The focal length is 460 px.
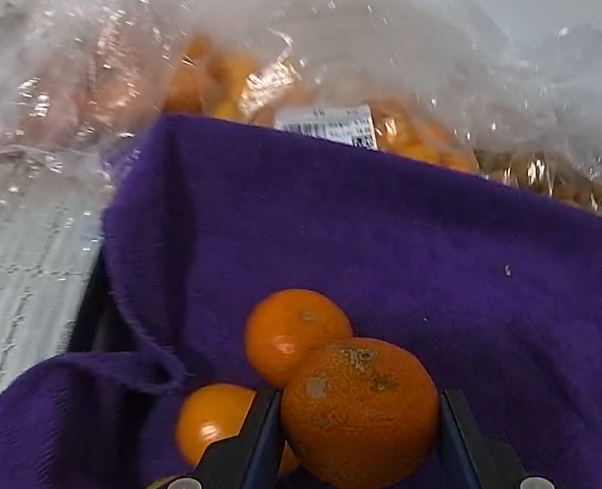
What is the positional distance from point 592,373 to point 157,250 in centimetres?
22.8

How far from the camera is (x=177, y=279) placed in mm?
189

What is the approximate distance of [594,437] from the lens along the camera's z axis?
17.8cm

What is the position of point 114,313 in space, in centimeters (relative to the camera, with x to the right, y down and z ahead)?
(-6.6, 2.3, 15.1)

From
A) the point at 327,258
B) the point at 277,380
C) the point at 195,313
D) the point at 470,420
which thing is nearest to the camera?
the point at 470,420

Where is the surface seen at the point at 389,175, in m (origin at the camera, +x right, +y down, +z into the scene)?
(0.046, -0.037, 0.239)

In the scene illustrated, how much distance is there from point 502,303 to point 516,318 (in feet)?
0.036

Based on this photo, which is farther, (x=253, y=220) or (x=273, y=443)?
(x=253, y=220)

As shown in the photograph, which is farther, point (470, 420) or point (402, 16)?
point (402, 16)

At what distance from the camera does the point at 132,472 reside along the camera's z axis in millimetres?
133

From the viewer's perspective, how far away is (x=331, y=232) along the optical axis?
236mm

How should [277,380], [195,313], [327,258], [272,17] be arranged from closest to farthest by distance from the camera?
1. [277,380]
2. [195,313]
3. [327,258]
4. [272,17]

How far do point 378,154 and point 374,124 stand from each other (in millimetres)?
36

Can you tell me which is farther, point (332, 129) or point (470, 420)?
point (332, 129)

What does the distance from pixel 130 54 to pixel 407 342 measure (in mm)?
209

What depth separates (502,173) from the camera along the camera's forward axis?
29.0 cm

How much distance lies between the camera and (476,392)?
0.185 metres

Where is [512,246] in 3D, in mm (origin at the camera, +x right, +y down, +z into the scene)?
(127, 0, 256)

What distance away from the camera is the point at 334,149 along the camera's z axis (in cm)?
23.3

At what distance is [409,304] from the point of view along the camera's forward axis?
21.0 centimetres

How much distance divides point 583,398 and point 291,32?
257 mm

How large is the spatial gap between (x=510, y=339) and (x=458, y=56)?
18.3cm

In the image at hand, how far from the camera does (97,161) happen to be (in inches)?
8.03
